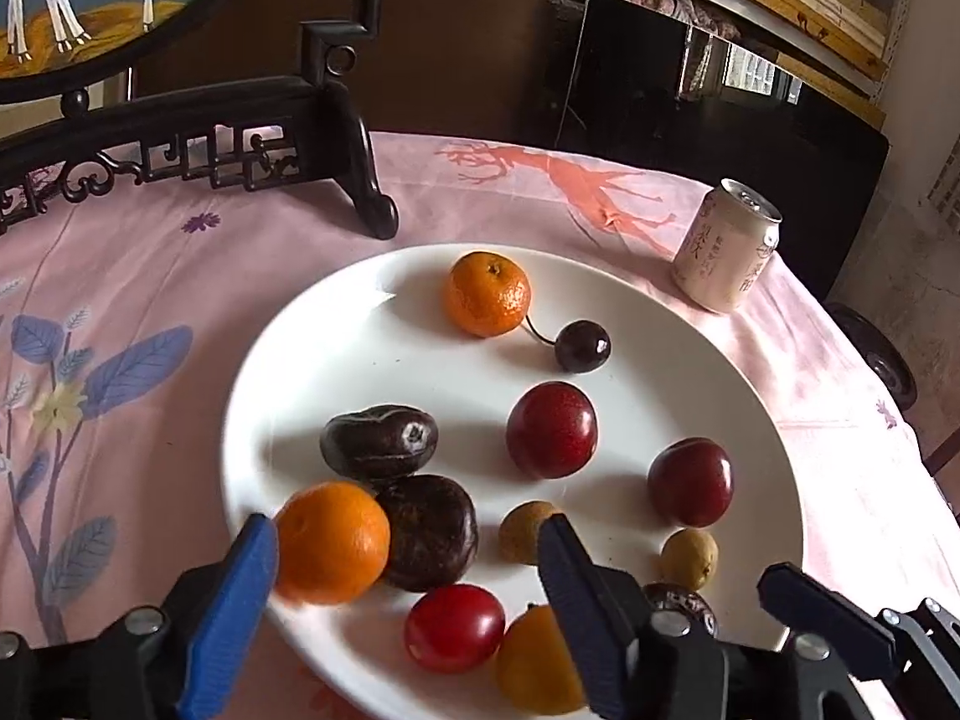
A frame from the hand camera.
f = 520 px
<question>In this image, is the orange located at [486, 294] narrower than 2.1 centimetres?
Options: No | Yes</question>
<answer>No</answer>
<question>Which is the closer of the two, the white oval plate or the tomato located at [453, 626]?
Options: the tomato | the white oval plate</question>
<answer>the tomato</answer>
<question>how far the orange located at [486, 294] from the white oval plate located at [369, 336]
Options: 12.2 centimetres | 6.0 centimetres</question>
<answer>6.0 centimetres</answer>
